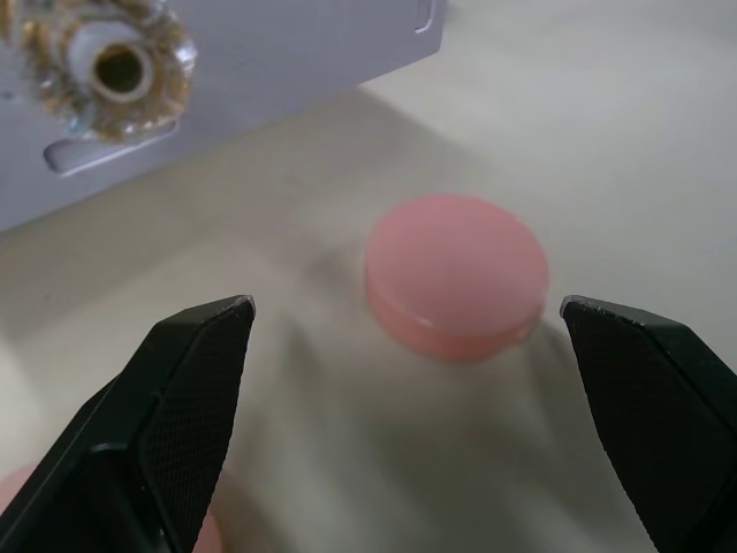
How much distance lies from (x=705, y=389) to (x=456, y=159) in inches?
5.16

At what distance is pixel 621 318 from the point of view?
0.080 m

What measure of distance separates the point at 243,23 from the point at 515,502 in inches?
4.39

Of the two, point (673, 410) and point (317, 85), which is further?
point (317, 85)

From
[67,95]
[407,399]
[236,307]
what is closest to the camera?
[67,95]

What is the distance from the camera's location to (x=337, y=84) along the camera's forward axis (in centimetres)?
10.9

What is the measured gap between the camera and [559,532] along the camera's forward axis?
9.2 cm

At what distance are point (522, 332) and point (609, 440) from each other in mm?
40

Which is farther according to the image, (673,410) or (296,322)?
(296,322)

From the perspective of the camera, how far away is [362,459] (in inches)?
4.10

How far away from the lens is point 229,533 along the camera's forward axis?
0.093 metres

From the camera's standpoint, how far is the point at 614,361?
8.1 centimetres

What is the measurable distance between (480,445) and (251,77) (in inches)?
3.77

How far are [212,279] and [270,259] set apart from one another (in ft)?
0.059

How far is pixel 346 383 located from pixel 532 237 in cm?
6.8

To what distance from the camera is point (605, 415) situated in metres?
0.083

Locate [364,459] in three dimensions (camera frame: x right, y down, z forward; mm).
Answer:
(0, 43, 104)

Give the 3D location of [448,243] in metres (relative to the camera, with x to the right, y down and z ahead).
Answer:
(0.023, -0.008, 0.130)

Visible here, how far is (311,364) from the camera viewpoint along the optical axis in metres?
0.118

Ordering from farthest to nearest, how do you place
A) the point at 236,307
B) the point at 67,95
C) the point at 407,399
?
the point at 407,399 → the point at 236,307 → the point at 67,95

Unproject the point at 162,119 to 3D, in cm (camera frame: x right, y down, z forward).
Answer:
(-3.0, -2.2, 6.6)

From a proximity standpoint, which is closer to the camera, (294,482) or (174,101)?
(174,101)

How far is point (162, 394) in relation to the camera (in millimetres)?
60
